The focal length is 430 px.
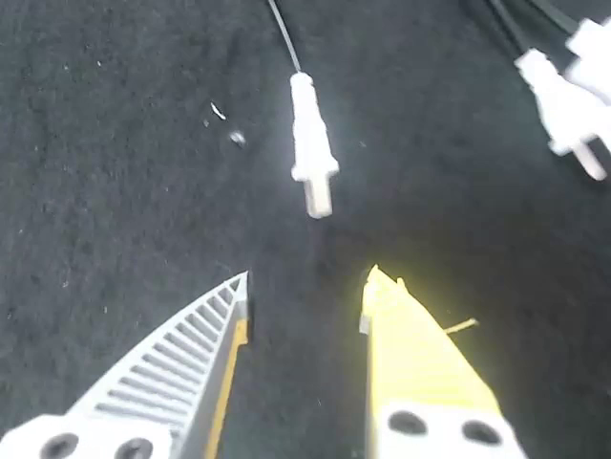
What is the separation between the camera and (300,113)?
0.558ft

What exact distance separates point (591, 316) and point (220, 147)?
16.0 cm

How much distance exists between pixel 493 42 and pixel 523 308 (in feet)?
0.336

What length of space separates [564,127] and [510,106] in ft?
0.067

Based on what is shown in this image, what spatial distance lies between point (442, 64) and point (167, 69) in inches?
4.24

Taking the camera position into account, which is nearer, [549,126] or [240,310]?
[240,310]

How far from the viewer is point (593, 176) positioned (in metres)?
0.166

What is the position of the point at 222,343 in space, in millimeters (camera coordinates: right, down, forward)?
(-16, 27, 97)

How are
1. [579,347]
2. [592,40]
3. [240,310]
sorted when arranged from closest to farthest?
[240,310]
[592,40]
[579,347]

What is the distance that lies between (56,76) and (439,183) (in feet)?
0.527

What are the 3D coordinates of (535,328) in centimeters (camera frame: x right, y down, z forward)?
(9.4, 4.1, 17.1)

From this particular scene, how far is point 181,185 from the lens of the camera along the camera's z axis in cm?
17.6

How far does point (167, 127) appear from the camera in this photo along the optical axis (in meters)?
0.176

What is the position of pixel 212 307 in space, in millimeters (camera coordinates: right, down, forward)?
(-21, 22, 111)

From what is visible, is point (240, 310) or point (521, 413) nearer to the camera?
point (240, 310)

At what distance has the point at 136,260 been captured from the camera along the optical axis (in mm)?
179

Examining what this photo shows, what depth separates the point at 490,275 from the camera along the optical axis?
170 mm

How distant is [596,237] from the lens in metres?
0.167

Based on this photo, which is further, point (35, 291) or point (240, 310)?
point (35, 291)

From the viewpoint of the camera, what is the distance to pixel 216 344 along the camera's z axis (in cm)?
9.5

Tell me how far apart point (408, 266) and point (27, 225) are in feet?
0.519

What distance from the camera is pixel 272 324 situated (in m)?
0.175

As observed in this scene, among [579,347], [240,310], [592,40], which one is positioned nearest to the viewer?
[240,310]
